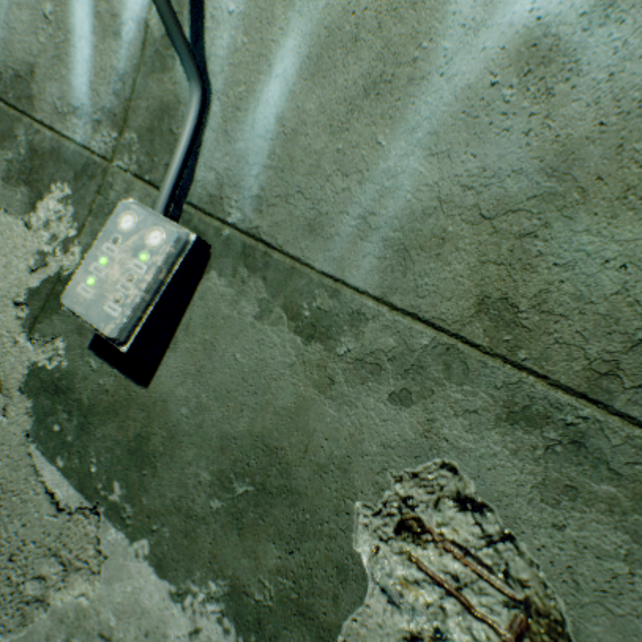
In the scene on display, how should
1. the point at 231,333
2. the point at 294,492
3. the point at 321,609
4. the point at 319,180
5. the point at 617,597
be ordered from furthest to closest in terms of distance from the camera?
the point at 231,333 → the point at 319,180 → the point at 294,492 → the point at 321,609 → the point at 617,597

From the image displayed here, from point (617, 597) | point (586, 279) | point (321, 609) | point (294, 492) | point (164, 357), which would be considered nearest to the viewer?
point (617, 597)

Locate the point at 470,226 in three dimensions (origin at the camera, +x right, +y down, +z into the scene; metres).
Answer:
(0.33, -0.20, 1.11)

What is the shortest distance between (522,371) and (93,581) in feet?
4.58

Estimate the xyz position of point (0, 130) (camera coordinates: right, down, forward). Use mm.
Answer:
(-1178, -696, 2012)

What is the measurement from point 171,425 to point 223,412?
0.19 meters

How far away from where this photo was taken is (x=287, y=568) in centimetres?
121

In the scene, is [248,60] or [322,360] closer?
[322,360]

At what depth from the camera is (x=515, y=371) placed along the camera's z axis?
3.33 feet

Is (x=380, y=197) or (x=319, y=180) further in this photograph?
(x=319, y=180)

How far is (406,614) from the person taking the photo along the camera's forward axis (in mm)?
1022

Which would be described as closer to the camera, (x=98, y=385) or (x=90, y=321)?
(x=90, y=321)

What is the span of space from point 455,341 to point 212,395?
0.75 metres

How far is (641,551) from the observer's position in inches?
32.0

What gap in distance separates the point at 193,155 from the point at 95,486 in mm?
1094

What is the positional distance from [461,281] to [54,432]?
145 cm

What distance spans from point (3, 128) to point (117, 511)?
148 cm

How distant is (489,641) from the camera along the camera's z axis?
92cm

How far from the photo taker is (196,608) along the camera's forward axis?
1.32m

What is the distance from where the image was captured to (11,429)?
1826 millimetres

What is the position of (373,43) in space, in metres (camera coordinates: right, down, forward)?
(0.13, -0.66, 1.27)

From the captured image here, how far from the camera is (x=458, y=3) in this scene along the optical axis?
111 cm

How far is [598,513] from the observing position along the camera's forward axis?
0.87 meters
